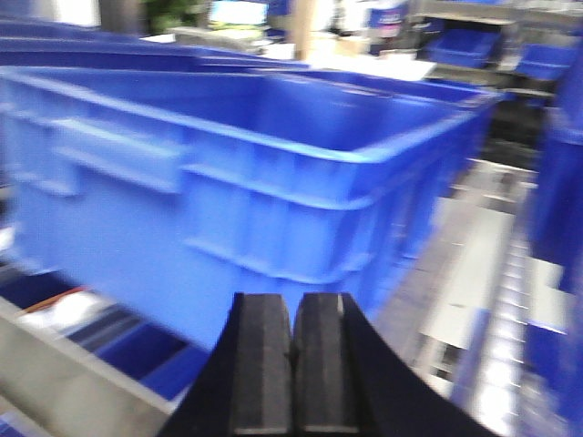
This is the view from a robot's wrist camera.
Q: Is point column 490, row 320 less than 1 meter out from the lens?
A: Yes
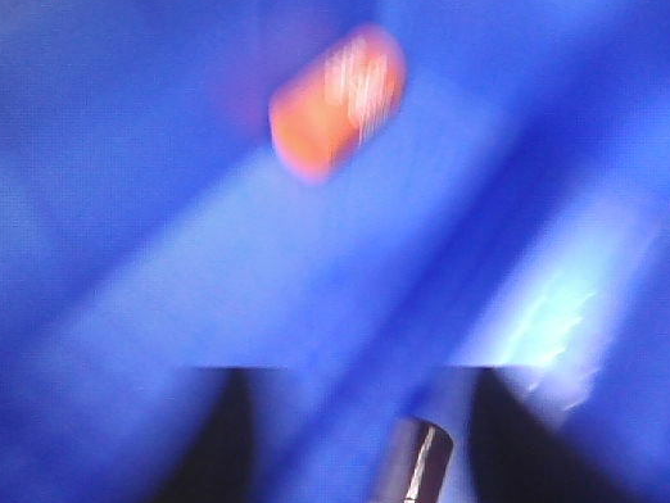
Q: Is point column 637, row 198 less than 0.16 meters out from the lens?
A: No
